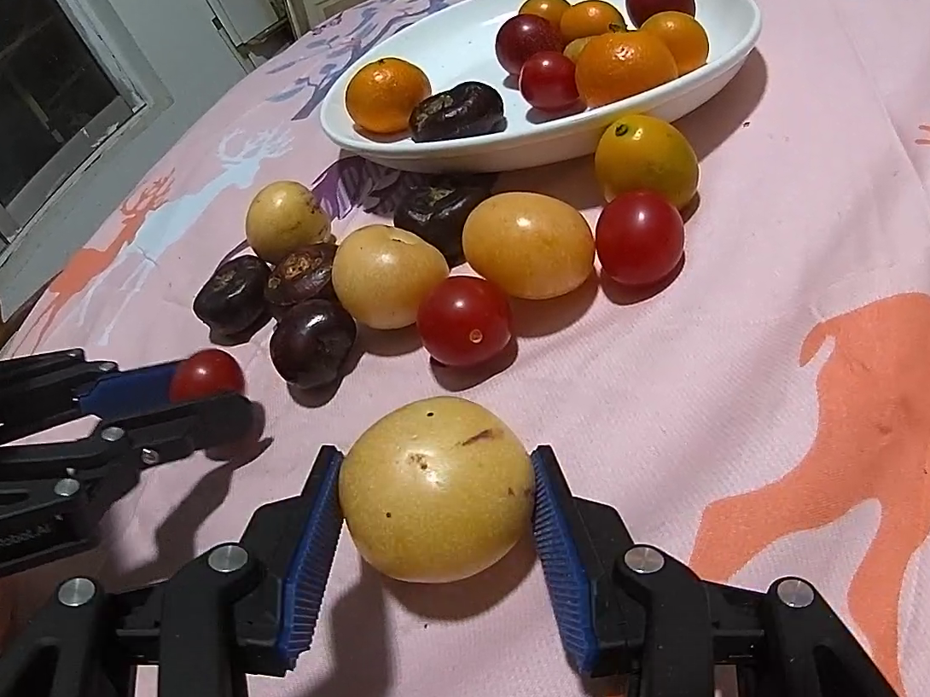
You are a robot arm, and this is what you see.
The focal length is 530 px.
the depth at the small orange located at (385, 90)? -> Somewhere near 25.7 centimetres.
the depth at the red tomato located at (466, 313)? -> Somewhere near 15.1 centimetres.
the depth at the white plate? -> Somewhere near 34.8 centimetres.
How wide is the red tomato located at (466, 313), so I know how far to open the claw? -> Probably around 2.8 centimetres.
